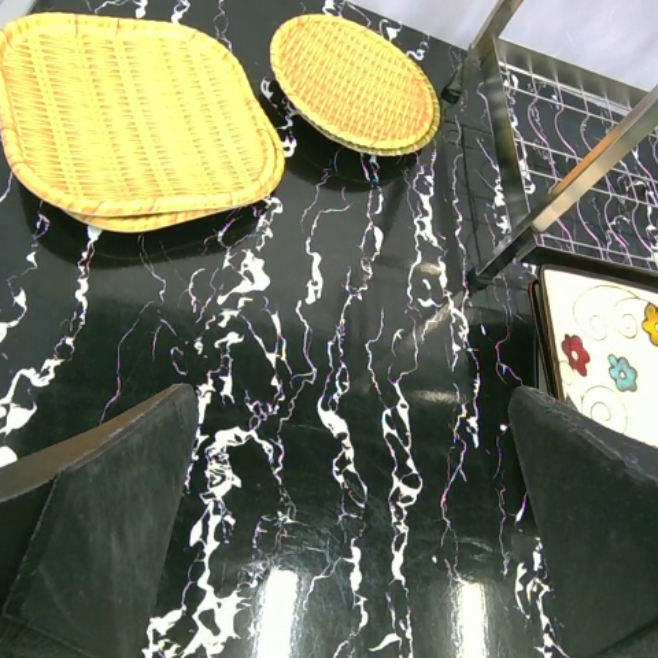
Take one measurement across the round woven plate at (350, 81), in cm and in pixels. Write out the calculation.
Physical span ≈ 18.5 cm
Edges: (277, 30), (429, 140)
Span in pixels = √((429 − 277)² + (140 − 30)²) = 188 px
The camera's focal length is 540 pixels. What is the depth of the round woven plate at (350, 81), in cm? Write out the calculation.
Depth = focal length × physical span / span in pixels = 540 × 18.5 / 188 = 53.1 cm
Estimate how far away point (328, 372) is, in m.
0.436
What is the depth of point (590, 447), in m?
0.101
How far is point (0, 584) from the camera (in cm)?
6.6
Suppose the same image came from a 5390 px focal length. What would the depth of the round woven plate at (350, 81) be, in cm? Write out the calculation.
Depth = focal length × physical span / span in pixels = 5390 × 18.5 / 188 = 530.4 cm
